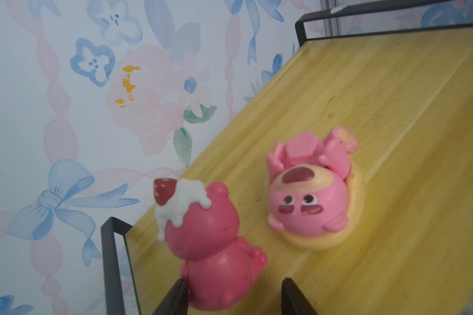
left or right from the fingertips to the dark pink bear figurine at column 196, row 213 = left
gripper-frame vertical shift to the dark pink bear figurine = 4.0 cm up
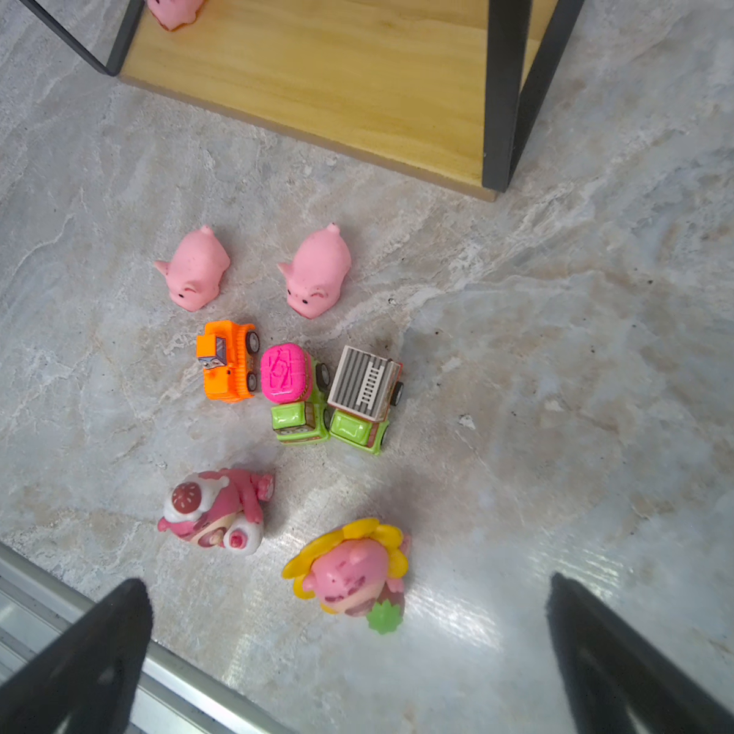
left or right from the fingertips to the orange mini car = left
